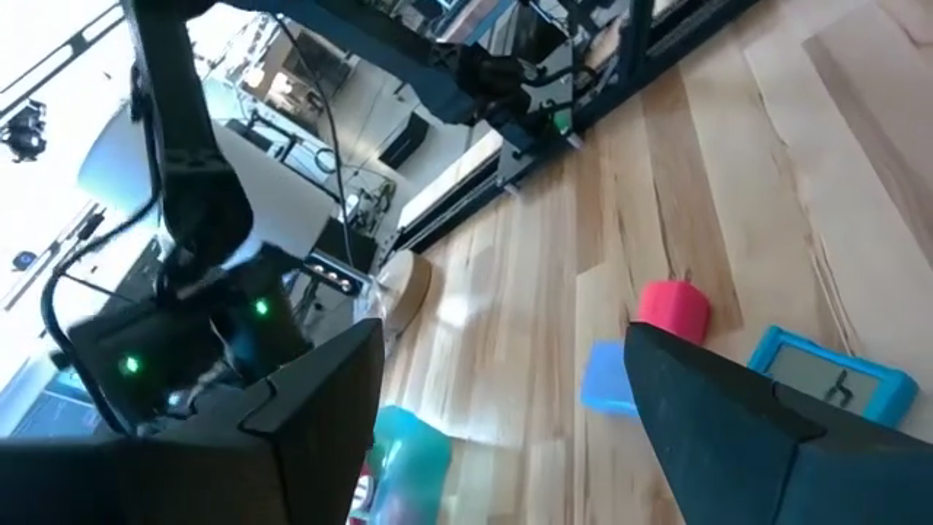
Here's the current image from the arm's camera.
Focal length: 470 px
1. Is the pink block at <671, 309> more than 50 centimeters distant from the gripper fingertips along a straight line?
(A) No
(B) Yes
A
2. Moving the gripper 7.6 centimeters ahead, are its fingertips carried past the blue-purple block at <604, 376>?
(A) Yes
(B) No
B
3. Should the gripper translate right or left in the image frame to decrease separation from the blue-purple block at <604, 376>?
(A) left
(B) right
B
